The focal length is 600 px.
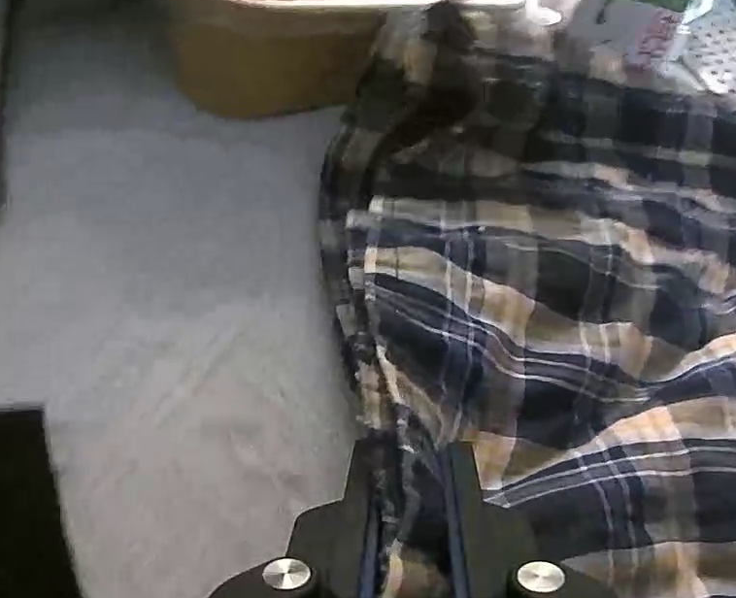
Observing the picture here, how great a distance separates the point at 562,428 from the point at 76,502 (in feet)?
0.418

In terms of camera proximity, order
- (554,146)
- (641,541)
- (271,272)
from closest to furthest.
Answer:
(641,541) < (271,272) < (554,146)

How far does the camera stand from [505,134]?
21.6 cm

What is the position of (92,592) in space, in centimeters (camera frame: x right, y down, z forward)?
(-6.6, 6.8, 11.8)

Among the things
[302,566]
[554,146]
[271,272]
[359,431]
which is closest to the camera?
[302,566]

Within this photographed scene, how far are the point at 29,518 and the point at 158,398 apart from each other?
49 millimetres

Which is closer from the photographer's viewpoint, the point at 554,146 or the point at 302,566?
the point at 302,566

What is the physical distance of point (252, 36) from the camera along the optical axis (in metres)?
0.193

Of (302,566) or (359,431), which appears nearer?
(302,566)

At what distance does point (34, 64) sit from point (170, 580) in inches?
9.55

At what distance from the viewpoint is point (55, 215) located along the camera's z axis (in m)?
0.187

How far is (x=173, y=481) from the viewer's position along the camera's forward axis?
14.0cm

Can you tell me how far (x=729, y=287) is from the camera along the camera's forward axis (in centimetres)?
19.2

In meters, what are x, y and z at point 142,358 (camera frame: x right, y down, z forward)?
(-0.064, 0.016, 0.160)

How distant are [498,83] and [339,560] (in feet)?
0.604

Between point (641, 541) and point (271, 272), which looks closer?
point (641, 541)

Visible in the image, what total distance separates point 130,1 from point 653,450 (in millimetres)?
331

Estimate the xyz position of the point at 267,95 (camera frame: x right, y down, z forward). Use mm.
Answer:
(-40, -80, 224)

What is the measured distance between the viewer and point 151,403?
0.152 m

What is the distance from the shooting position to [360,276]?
0.573 ft

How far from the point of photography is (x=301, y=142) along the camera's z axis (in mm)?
230

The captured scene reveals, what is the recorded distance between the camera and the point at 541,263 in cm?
18.0

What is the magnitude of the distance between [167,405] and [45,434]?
0.116 ft
